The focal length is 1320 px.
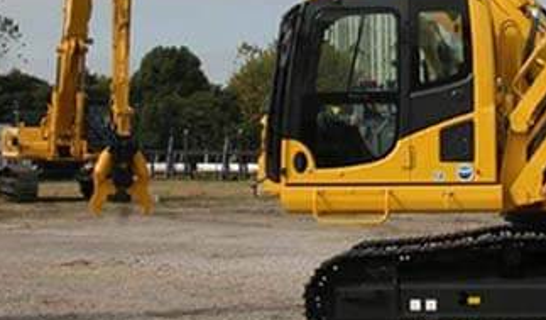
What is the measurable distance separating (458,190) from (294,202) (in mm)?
1471

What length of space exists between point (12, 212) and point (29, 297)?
1760 centimetres

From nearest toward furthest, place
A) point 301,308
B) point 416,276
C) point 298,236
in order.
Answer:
point 416,276
point 301,308
point 298,236

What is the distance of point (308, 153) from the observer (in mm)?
11946

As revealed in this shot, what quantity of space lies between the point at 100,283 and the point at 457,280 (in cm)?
704

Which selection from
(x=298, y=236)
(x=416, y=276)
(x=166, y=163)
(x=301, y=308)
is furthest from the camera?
(x=166, y=163)

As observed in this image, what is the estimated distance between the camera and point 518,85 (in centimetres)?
1213

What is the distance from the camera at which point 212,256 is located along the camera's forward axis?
21183 mm

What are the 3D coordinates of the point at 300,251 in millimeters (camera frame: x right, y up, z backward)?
(452, -1505, -21939)

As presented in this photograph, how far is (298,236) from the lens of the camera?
2535cm

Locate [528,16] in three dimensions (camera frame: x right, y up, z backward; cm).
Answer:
(242, 136, -1234)

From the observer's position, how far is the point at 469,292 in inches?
455

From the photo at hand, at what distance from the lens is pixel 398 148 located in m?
11.8

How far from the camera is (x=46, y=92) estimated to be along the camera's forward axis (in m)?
81.0

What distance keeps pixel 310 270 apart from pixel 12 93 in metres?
64.3

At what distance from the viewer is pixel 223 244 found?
76.9 feet

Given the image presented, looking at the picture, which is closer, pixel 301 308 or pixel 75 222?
pixel 301 308

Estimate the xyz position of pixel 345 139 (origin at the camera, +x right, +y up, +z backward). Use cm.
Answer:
(66, 18, -1196)

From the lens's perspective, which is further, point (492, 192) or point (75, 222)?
point (75, 222)

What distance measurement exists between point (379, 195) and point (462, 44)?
5.11ft

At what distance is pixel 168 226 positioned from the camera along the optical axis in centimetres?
2811

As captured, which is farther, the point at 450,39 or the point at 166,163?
the point at 166,163

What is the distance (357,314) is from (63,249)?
11988 millimetres
